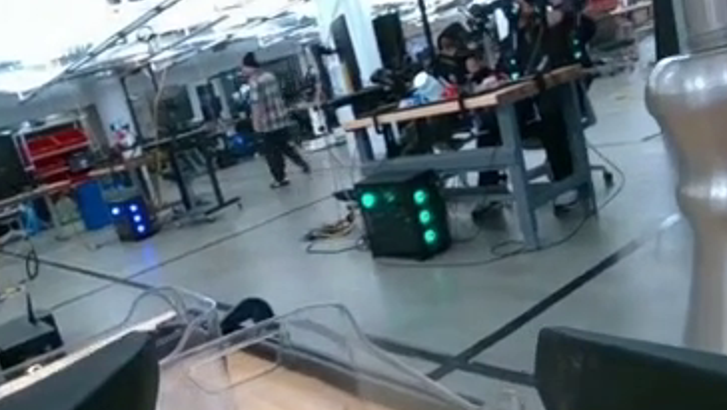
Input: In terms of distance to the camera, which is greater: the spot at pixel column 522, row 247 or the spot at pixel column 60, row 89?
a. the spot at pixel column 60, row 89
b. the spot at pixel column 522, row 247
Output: a
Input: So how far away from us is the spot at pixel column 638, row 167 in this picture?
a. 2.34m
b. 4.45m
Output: b
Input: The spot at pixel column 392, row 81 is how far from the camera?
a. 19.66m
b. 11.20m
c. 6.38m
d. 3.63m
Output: d
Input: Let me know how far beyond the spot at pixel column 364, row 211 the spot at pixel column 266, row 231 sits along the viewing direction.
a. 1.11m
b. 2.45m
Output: a
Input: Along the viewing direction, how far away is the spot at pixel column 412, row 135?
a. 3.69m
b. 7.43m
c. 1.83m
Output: a
